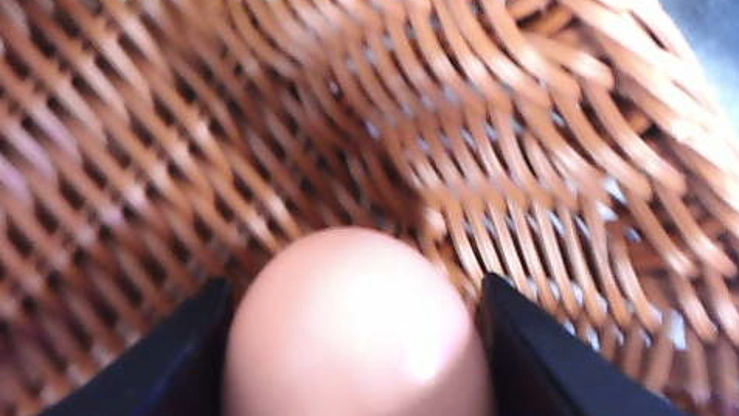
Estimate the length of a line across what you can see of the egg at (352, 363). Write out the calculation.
Physical span ≈ 3.8 cm
Opposite edges: (225, 363), (486, 363)
Apparent span = 486 − 225 = 261 px
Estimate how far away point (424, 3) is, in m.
0.112
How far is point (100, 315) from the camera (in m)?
0.127
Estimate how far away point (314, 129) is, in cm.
13.9
